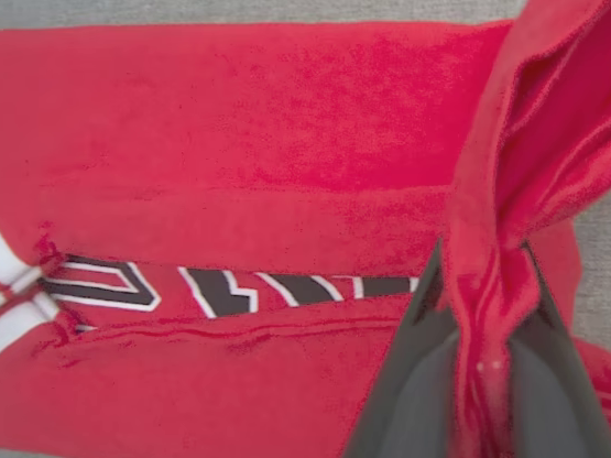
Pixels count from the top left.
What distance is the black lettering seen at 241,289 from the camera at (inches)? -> 7.8 in
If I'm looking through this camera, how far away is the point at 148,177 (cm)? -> 21.9 cm
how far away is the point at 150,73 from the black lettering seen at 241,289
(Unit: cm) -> 9.0 cm
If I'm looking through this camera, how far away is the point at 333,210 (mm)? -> 181 mm
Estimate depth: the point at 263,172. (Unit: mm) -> 198 mm
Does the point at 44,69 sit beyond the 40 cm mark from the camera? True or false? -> false
